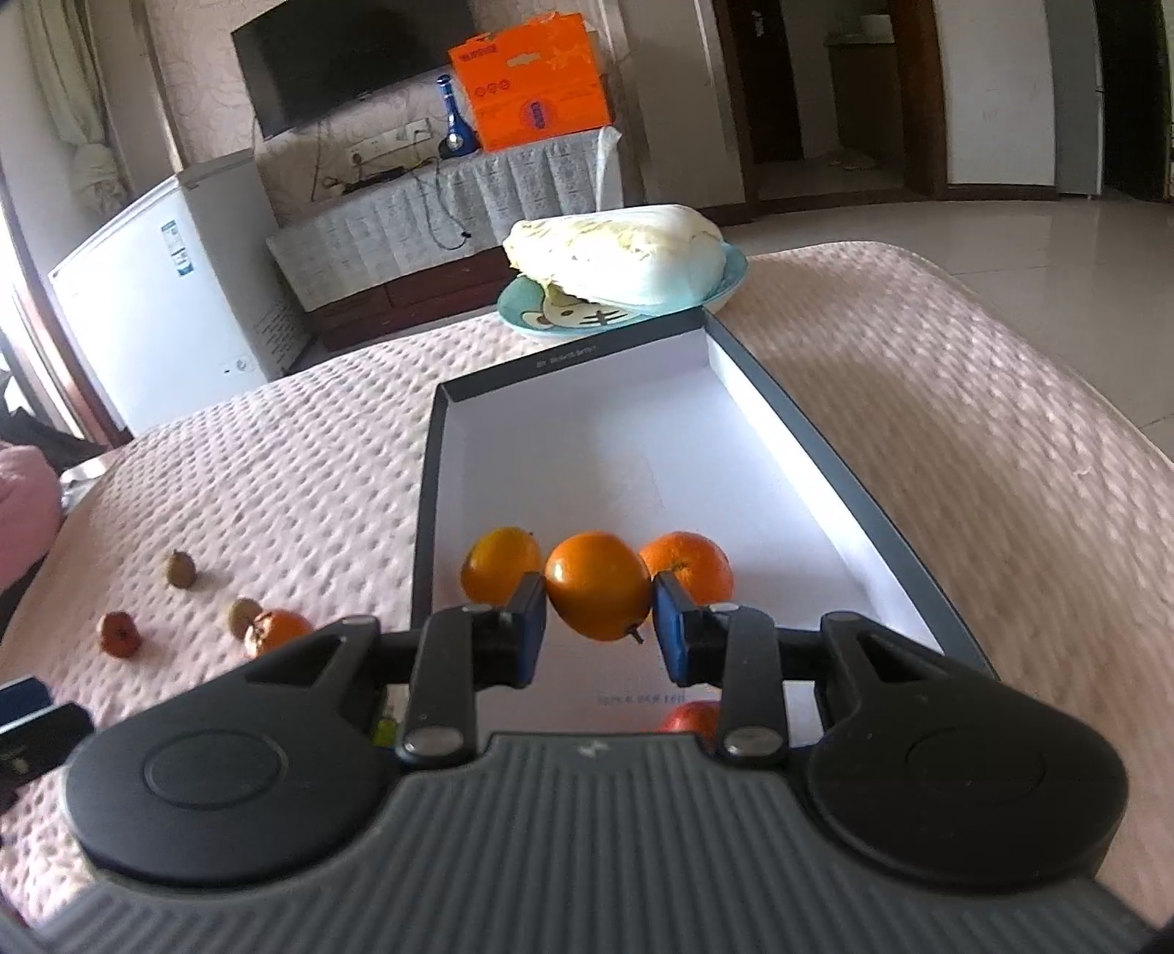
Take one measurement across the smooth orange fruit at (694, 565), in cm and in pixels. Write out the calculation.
True size ≈ 3.6 cm
Endpoints: (654, 540), (733, 591)
Apparent size = √((733 − 654)² + (591 − 540)²) = 94 px
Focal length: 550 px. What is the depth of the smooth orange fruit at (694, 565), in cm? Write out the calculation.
Distance = focal length × true size ÷ apparent size = 550 × 3.6 ÷ 94 = 21.1 cm
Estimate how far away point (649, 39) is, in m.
1.55
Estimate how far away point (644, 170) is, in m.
1.86
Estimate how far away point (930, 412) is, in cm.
26.7
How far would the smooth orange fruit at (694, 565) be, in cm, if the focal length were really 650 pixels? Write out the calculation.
Distance = focal length × true size ÷ apparent size = 650 × 3.6 ÷ 94 = 24.9 cm
